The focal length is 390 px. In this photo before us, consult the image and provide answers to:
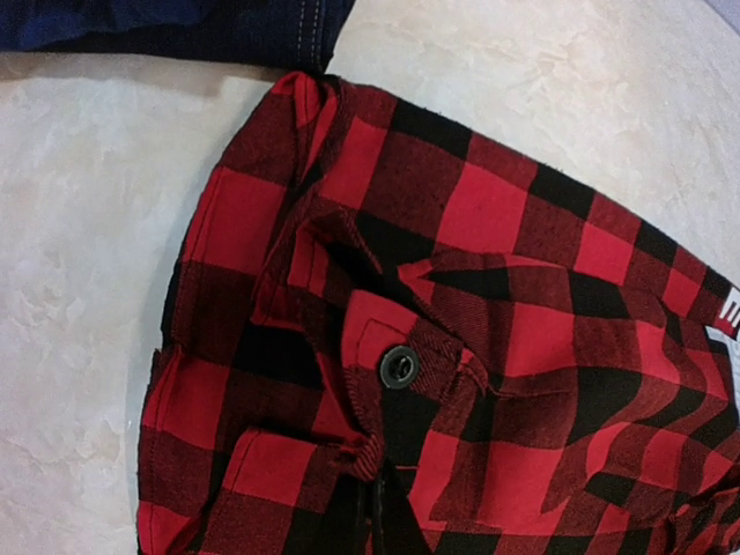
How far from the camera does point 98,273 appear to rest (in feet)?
0.484

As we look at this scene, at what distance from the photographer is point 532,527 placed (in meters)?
0.181

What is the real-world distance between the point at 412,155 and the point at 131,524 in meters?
0.225

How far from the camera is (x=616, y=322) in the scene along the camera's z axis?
17.1cm

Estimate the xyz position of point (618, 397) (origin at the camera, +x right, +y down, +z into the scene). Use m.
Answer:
(0.119, 0.060, 0.154)

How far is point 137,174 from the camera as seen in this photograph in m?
0.152

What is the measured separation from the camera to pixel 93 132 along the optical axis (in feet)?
0.485

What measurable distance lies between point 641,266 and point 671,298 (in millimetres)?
39

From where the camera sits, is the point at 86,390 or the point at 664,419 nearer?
the point at 86,390

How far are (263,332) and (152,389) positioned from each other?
0.174 ft

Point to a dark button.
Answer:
(399,365)

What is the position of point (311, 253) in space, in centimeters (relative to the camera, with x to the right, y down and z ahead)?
(-2.1, -0.7, 15.1)

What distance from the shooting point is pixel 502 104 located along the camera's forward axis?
0.187m

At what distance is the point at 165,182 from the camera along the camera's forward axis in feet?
0.507

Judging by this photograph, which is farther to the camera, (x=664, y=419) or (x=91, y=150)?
(x=664, y=419)

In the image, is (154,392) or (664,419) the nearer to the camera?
(154,392)

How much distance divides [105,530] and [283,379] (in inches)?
5.29

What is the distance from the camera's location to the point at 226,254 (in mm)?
151
